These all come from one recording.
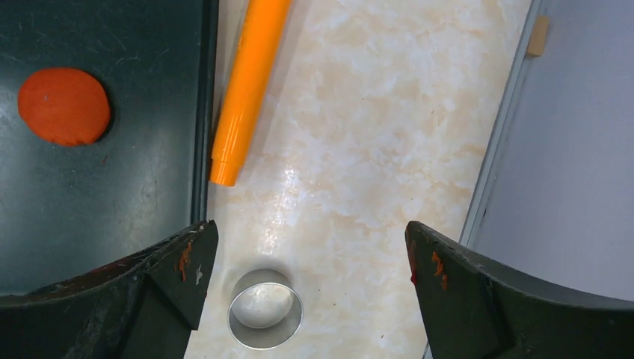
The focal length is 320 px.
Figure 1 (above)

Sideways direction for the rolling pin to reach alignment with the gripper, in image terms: right.
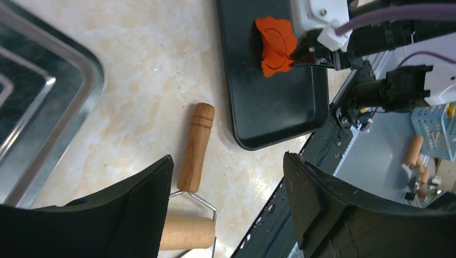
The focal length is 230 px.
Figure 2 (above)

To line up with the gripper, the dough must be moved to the left in this image.
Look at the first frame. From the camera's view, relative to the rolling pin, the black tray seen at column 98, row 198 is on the left.
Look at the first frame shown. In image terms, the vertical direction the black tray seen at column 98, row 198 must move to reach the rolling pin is up.
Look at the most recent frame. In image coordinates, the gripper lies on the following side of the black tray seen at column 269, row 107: left.
